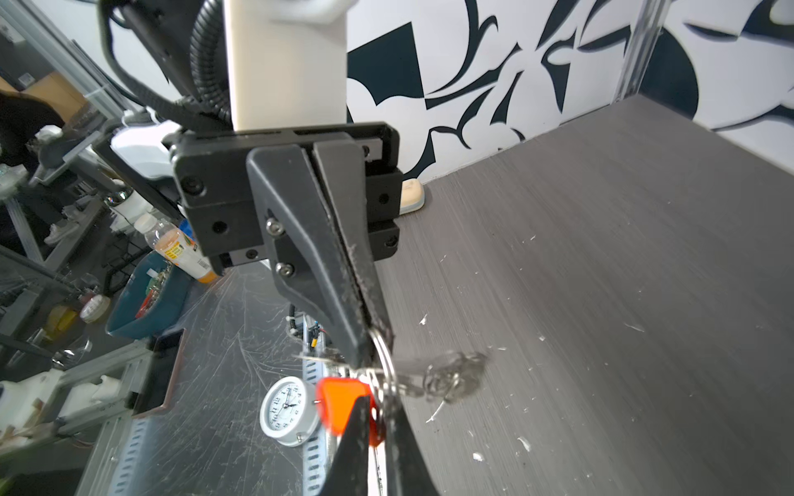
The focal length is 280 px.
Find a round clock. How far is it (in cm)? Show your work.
Location: (288, 414)
Edges: (265, 397), (317, 425)
Size in pixels = √((317 - 265)² + (425 - 397)²) = 59 px
True size ≈ 9.4 cm
Distance = focal length × true size / size in pixels = 280 × 9.4 / 59 = 44.6 cm
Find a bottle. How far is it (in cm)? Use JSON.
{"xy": [169, 242], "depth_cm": 63.2}
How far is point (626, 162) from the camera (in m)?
0.54
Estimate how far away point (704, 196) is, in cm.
45.3
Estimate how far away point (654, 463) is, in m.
0.30
